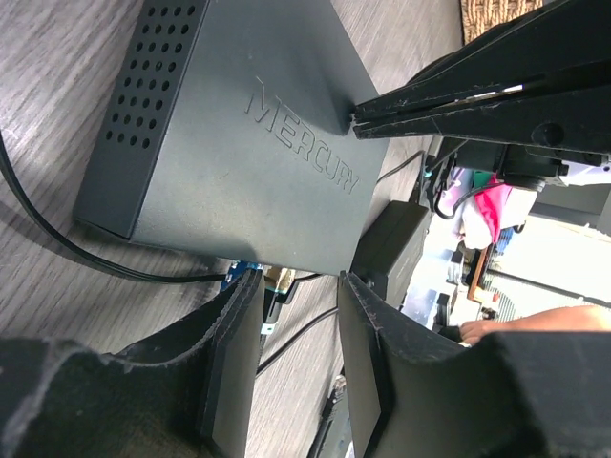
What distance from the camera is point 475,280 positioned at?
265.4cm

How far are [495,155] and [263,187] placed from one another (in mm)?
453

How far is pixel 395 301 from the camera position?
1.062 ft

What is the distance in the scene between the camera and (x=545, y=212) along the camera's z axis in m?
3.759

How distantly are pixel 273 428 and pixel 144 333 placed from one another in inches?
6.31

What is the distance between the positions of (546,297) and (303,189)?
3.805 m

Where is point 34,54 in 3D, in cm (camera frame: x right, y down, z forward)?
(-6.1, -4.0, 8.3)

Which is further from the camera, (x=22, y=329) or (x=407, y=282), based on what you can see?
(x=407, y=282)

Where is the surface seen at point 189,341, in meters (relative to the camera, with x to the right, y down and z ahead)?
(-0.024, 0.023, 0.078)

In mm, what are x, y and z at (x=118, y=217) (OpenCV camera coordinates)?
(-45, -3, 90)

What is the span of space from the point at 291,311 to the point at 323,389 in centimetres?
13.4

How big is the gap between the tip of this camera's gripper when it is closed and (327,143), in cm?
5.9

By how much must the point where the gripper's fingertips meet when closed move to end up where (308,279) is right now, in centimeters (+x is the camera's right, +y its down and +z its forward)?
(0.5, 1.2, 8.6)

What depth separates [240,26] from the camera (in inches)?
3.97

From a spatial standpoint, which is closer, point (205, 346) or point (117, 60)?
point (205, 346)

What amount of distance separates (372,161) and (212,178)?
13.0 cm

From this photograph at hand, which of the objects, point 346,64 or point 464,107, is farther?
point 346,64

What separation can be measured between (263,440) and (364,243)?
6.31 inches

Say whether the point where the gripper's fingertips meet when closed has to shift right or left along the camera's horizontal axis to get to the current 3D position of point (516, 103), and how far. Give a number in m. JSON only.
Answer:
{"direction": "right", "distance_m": 0.074}

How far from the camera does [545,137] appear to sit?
0.398ft

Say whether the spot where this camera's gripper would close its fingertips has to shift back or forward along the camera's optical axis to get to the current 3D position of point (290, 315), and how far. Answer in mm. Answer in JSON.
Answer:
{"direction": "forward", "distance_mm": 83}

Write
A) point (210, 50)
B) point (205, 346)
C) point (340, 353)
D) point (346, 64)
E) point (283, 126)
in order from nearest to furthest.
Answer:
point (205, 346), point (210, 50), point (283, 126), point (346, 64), point (340, 353)

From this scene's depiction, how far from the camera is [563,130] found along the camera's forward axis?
116 mm

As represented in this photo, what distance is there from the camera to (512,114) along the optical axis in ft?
0.415

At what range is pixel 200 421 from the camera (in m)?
0.064

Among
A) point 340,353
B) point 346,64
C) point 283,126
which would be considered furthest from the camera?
point 340,353

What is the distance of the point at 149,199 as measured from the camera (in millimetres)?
90
